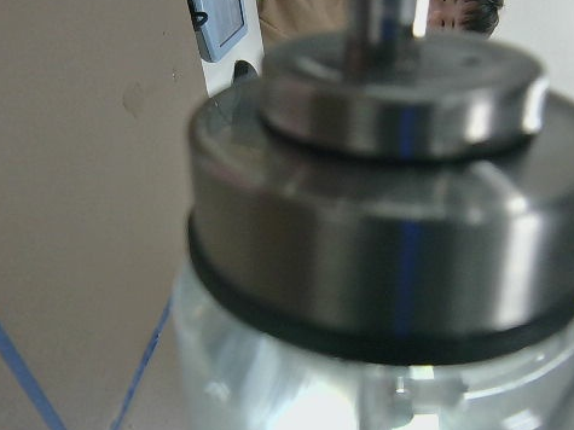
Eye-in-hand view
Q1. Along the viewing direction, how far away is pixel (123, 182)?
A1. About 0.454 meters from the camera.

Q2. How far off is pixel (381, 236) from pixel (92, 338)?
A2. I get 0.248 meters.

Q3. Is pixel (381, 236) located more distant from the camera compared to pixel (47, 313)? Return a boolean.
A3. False

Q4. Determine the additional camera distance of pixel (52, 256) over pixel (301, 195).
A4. My estimate is 0.094 meters.

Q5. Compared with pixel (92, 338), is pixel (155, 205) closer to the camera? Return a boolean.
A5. False

